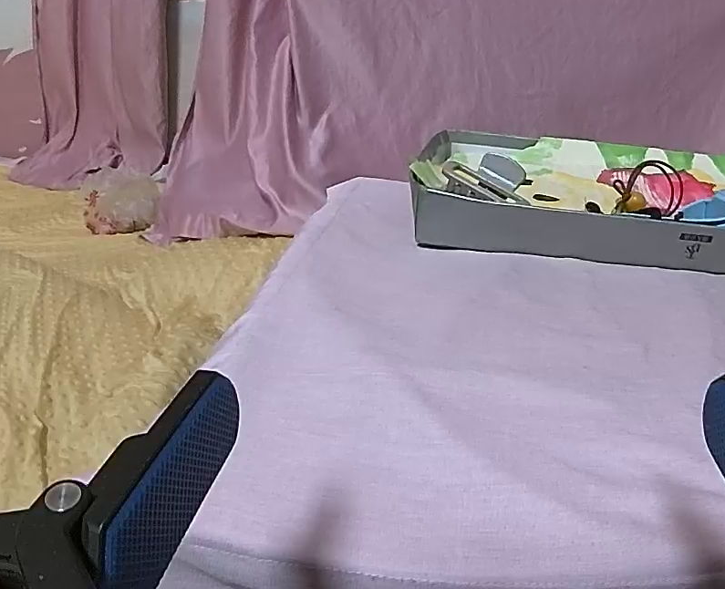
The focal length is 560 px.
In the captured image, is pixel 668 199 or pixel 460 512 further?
pixel 668 199

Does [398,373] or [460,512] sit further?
[398,373]

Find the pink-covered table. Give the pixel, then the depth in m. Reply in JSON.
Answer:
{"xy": [527, 404], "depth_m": 0.206}

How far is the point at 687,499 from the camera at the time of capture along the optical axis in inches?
6.07

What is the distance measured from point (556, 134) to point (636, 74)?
0.743ft

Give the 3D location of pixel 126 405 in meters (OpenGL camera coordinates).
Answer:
(-0.260, -0.125, -0.568)

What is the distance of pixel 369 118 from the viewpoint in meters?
1.083

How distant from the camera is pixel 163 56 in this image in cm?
134.5

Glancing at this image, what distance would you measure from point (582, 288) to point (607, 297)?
0.016 meters

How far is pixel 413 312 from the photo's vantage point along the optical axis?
27.1 cm

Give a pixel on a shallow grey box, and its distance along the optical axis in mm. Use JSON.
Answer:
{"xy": [641, 242], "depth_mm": 317}

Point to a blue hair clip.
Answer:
(720,212)

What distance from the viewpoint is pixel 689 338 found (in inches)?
9.73

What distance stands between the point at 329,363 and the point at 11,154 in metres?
1.969

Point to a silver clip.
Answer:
(481, 176)

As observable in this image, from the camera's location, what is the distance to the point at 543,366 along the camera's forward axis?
0.229 metres

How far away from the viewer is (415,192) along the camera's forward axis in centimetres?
34.3

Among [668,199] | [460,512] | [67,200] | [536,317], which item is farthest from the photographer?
[67,200]

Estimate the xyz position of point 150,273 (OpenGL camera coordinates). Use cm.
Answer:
(-37.0, 2.7, -92.4)

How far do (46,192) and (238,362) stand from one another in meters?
1.470

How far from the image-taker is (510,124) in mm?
1098
